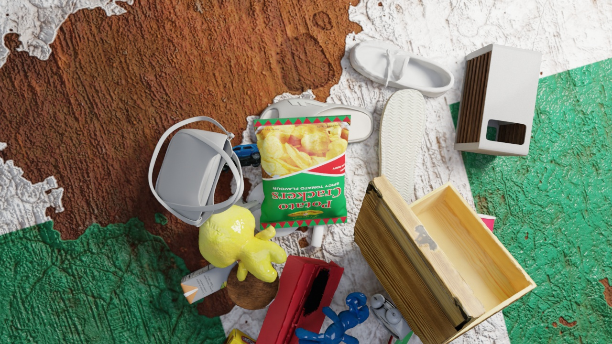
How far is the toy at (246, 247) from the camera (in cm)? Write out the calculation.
Edges: (199, 227), (277, 277)
Actual size ≈ 18.8 cm
Size in the image = √((277 − 199)² + (277 − 227)²) = 93 px
Focal length ≈ 440 px
Distance from the camera = focal length × actual size / size in the image = 440 × 18.8 / 93 = 88.9 cm
